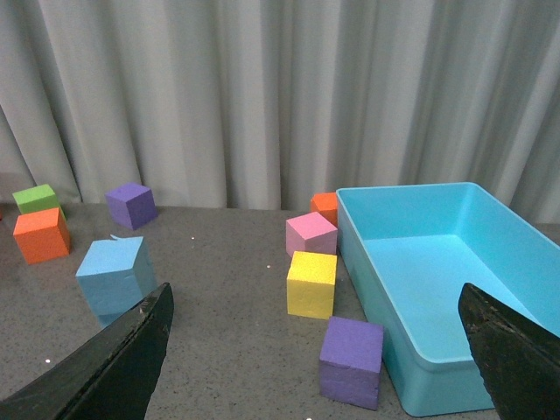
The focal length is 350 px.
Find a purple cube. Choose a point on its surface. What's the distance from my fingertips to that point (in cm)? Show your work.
Where the fingertips would meet: pixel (307, 292), depth ≈ 10.0 cm
Purple cube: pixel (131, 203), depth ≈ 62.1 cm
Forward = object depth - fingertip depth = 62.1 - 10.0 = 52.1 cm
Right of the fingertips ≈ -27.4 cm
Down from the fingertips ≈ -4.2 cm
Distance = √(forward² + right² + down²) = √(52.1² + (-27.4)² + (-4.2)²) = 59.0 cm
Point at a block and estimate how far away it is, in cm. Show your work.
Pixel: (353, 345)
Edge pixels: (346, 402), (353, 320)
Apparent size = √((353 - 346)² + (402 - 320)²) = 82 px
True size ≈ 8.0 cm
Distance = focal length · true size / apparent size = 350 · 8.0 / 82 = 34.1 cm
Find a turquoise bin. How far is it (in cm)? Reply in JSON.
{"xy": [415, 241], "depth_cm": 60.4}
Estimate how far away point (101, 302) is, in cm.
38.4
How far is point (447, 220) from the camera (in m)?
0.607
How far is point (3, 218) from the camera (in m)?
0.676
